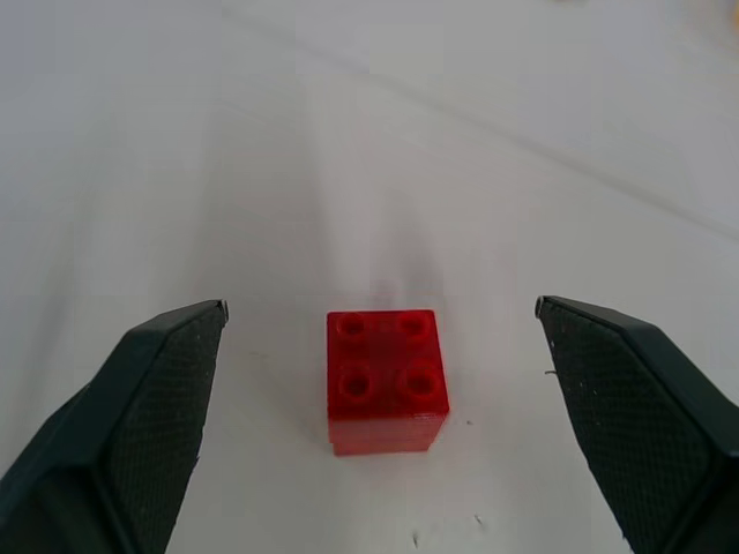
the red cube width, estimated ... 3.0 centimeters
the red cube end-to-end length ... 4.3 centimeters
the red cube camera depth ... 11.6 centimeters
